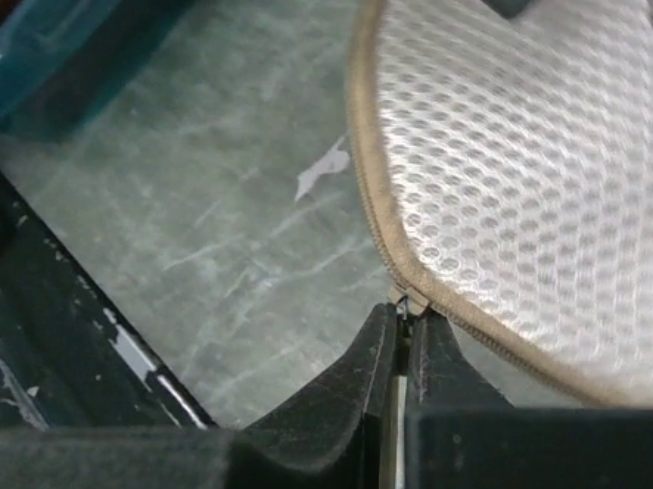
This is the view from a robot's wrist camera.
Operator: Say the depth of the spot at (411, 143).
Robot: 5.6 in.
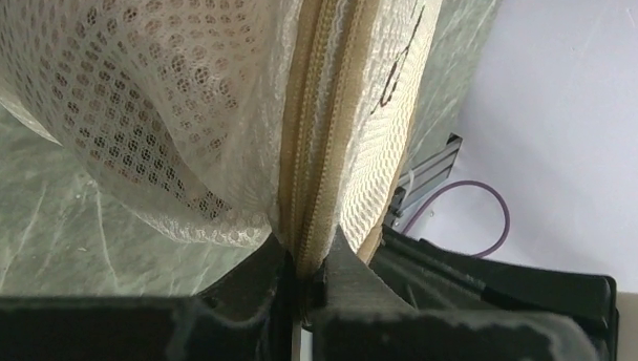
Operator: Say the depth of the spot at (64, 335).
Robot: 1.3 in.
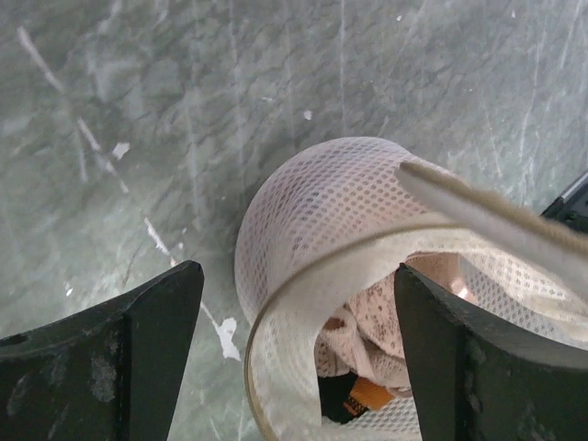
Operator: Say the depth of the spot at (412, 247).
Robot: 6.3 in.
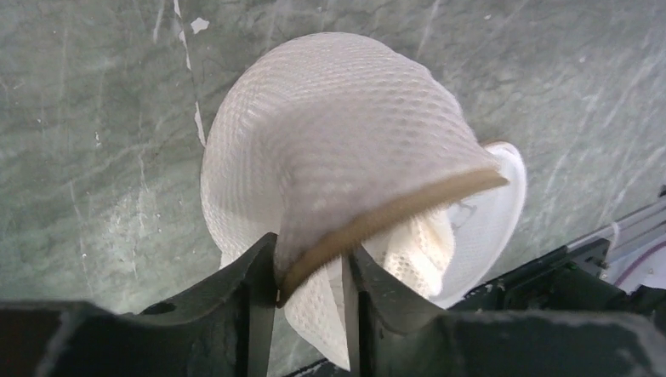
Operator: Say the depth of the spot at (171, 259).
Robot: 8.3 in.
